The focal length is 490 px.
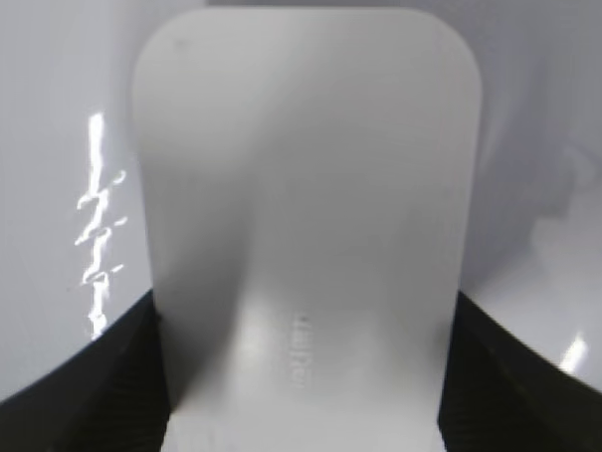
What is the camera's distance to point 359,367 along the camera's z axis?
10.4 cm

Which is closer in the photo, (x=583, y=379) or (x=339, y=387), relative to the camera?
(x=339, y=387)

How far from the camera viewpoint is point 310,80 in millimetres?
84

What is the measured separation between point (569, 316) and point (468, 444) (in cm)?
5.5

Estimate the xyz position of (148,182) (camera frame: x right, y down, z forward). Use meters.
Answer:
(-0.029, -0.008, 0.092)

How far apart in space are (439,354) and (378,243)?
2.8 cm

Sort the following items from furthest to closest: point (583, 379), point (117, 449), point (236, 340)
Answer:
point (583, 379) → point (236, 340) → point (117, 449)

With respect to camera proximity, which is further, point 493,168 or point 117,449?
point 493,168

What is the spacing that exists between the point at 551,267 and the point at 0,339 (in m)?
0.179

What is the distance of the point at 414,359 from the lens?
10.4 cm

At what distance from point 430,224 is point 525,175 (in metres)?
0.038

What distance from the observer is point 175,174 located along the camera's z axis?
9.1 cm

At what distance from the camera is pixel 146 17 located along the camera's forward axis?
0.115 meters

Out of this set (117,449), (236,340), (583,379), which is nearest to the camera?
(117,449)

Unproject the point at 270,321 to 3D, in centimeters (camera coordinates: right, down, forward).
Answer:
(-0.6, 1.9, 10.0)

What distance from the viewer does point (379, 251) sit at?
94 millimetres

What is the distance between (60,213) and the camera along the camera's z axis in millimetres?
146

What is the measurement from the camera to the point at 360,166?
0.290 ft

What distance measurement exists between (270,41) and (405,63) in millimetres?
23

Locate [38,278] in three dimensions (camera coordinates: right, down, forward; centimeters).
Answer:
(-8.4, 1.7, 15.9)

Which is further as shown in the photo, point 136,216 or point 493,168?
point 136,216

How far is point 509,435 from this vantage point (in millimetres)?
74

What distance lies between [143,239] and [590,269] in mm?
120
